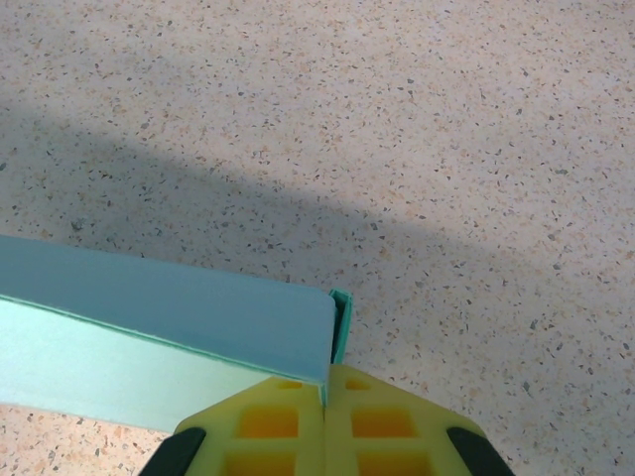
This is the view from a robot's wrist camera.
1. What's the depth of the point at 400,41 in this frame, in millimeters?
264 mm.
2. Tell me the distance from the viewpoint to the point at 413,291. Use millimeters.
208 mm.
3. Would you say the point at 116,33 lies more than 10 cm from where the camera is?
Yes.
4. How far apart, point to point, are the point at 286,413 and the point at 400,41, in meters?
0.263 m.
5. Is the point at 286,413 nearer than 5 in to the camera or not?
Yes.
